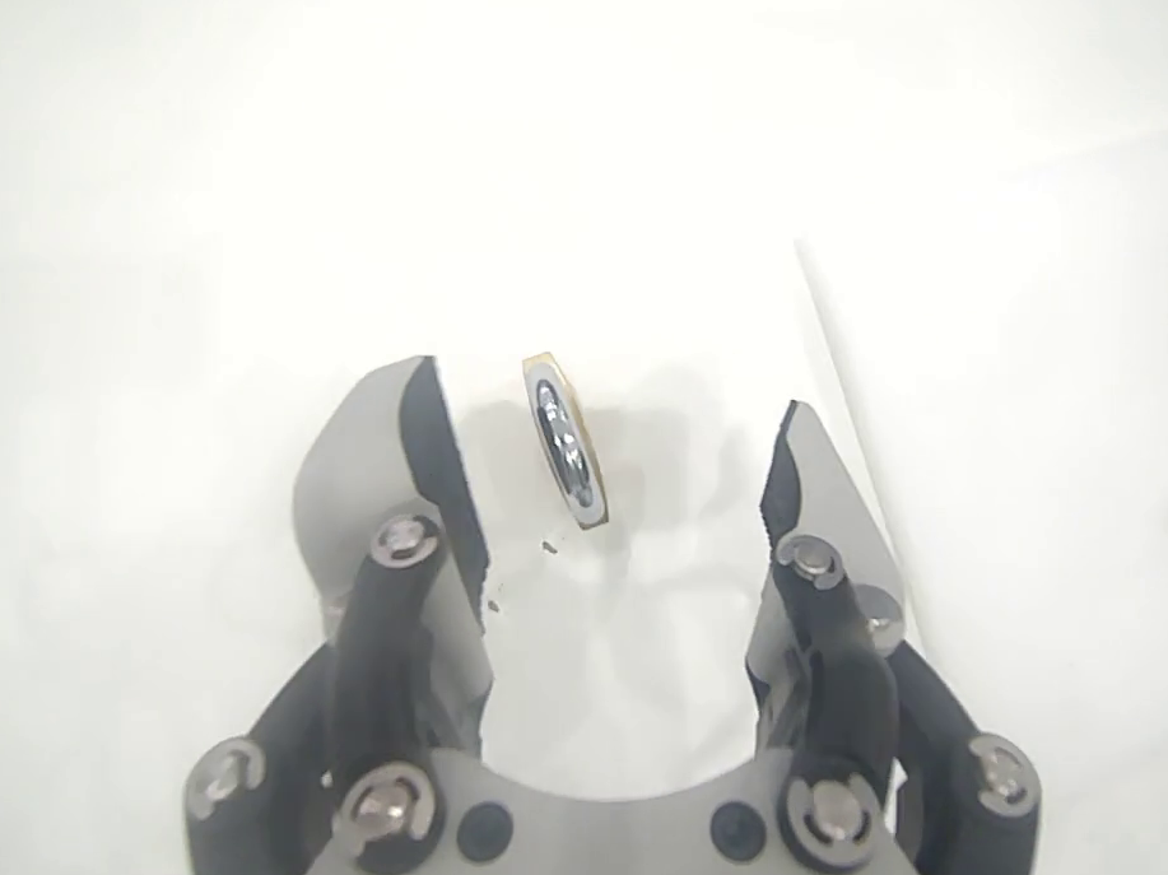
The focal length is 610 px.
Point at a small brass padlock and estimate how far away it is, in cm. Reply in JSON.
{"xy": [566, 438], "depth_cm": 12.2}
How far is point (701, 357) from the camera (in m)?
0.19
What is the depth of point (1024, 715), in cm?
19.2
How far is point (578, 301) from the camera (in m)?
0.18
